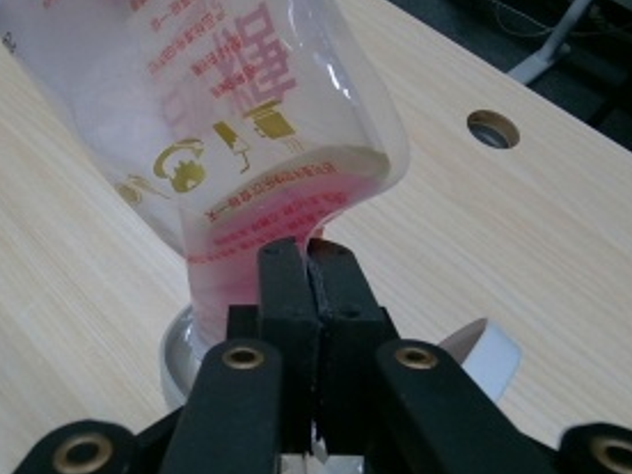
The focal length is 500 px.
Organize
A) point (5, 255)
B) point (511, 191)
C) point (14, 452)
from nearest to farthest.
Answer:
point (14, 452), point (5, 255), point (511, 191)

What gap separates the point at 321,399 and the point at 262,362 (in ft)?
0.056

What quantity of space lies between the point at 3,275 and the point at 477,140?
0.396 meters

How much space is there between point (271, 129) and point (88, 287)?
9.86 inches

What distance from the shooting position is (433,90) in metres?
0.492

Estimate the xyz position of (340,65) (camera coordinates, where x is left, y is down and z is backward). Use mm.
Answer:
(-4, -31, -93)

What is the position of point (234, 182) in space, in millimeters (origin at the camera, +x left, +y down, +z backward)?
(20, -13, -121)

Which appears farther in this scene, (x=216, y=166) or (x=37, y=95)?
(x=37, y=95)

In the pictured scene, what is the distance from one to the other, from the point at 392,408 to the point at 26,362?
0.276 m

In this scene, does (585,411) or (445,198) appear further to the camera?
(445,198)

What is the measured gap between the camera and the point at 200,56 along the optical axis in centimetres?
10.0

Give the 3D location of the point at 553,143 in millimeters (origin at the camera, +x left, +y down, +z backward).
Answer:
(-214, -85, -482)

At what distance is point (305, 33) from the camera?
0.298 feet

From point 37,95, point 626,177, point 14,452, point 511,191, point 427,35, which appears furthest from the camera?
point 427,35

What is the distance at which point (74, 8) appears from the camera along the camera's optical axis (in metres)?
0.110

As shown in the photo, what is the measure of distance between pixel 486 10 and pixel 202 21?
192.2cm

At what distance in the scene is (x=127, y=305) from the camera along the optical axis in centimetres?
30.5

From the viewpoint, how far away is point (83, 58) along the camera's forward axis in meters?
0.121

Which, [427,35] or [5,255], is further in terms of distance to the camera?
[427,35]

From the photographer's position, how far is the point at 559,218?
0.430 m

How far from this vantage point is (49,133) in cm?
36.5

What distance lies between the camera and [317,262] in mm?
107
